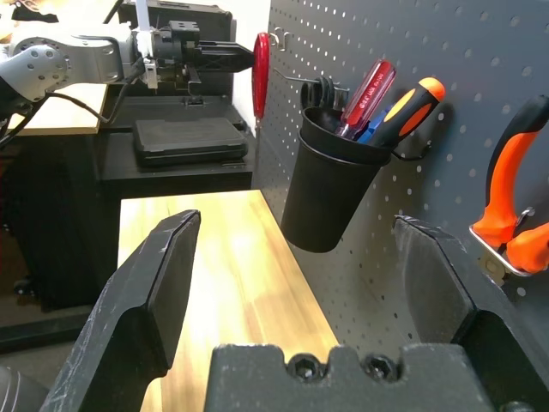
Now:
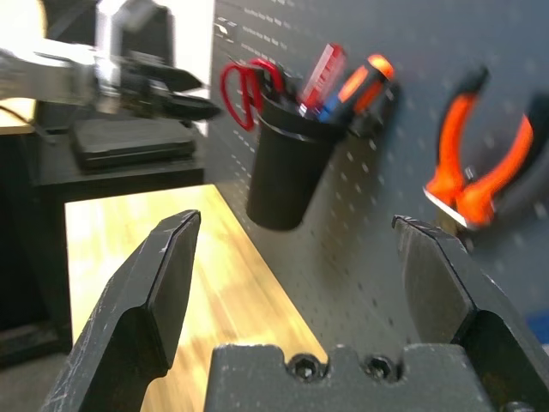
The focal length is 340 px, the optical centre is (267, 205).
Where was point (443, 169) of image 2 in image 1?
[492, 207]
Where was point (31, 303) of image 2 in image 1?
[88, 286]
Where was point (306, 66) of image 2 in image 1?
[356, 79]
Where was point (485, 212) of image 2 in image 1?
[538, 259]
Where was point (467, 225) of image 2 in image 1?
[516, 269]
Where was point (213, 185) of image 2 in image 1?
[258, 191]
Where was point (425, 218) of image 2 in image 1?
[472, 254]
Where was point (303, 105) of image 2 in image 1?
[345, 123]
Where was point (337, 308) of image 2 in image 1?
[371, 333]
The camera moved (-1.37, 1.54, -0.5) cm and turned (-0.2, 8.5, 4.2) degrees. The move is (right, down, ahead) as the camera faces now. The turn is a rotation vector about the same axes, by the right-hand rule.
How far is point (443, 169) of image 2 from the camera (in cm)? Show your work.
In image 1: (492, 207)
Lens distortion: small
Corrected for the turn = (492, 207) rotated by (0.2, -8.5, -4.2) degrees = (425, 192)
Shift in y = 192 − 169 = 23 px
Pixels from centre = 192 − 205 = -13 px
Depth = (focal length × move down − pixels from centre × move ahead) ÷ shift = (340 × 1.54 − (-13) × (-0.5)) ÷ 23 = (523.6 − 6.5) ÷ 23 = 517.1 ÷ 23 = 22.5 cm
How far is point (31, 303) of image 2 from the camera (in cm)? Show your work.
In image 1: (88, 286)
Lens distortion: small
Corrected for the turn = (88, 286) rotated by (0.2, -8.5, -4.2) degrees = (25, 309)
Shift in x = 25 − 31 = -6 px, too small to triangulate
Estimated depth ≈ 101.9 cm
